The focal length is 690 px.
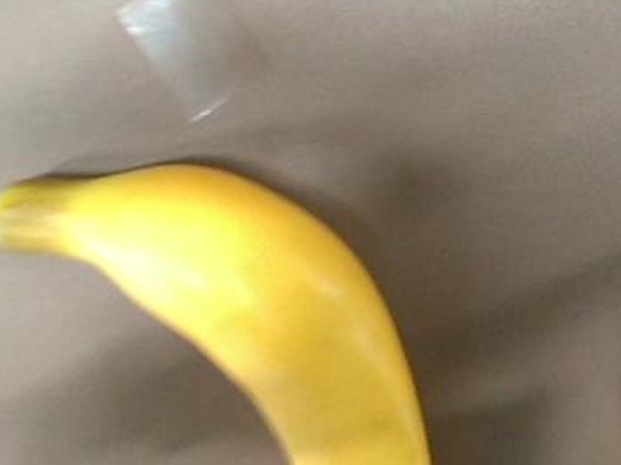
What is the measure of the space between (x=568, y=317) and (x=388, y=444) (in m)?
0.061

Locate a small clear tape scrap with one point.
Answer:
(191, 34)

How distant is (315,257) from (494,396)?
71 mm

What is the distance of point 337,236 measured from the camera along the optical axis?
16.9 centimetres

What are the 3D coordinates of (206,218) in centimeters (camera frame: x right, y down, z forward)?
(-2.2, -0.3, 14.5)

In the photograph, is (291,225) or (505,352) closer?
(291,225)

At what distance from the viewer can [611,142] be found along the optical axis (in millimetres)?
161

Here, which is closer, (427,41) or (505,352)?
(427,41)

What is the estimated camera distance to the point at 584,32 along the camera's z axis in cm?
15.4

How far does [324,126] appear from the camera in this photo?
0.161 metres

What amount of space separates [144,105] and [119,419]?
8.6cm

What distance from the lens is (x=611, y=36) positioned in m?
0.154

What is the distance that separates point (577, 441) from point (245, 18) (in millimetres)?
140

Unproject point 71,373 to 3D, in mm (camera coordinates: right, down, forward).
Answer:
(-64, 38, 182)

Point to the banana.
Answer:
[306,347]

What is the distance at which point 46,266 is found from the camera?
173 mm

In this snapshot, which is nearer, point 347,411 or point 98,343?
point 347,411

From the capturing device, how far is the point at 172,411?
18.6 cm

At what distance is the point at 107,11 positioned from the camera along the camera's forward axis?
0.504 ft
